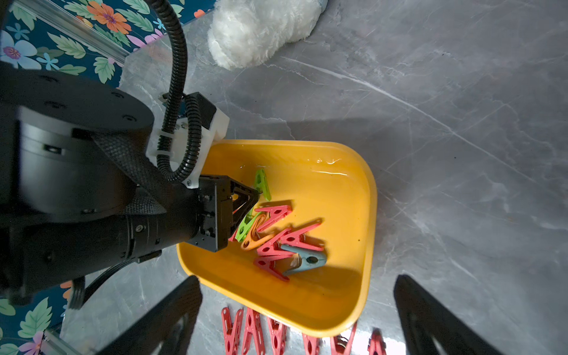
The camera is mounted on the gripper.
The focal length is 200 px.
Looking down the gripper's axis, the fingertips are behind the grey-blue clothespin at (x=312, y=259) by 10.6 cm.
Relative to my fingers, the red clothespin at (x=231, y=332) is on my left.
The left-right offset of the grey-blue clothespin at (x=312, y=259) with respect to the end effector is 2.4 cm right.
The along-axis distance from the fingertips to the red clothespin at (x=231, y=332) works out to 8.5 cm.
